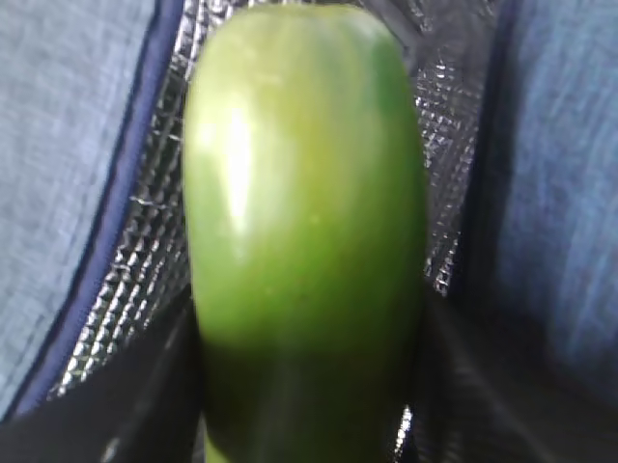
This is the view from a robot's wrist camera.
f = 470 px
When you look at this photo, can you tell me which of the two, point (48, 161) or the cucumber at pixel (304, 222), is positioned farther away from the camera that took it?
Farther: point (48, 161)
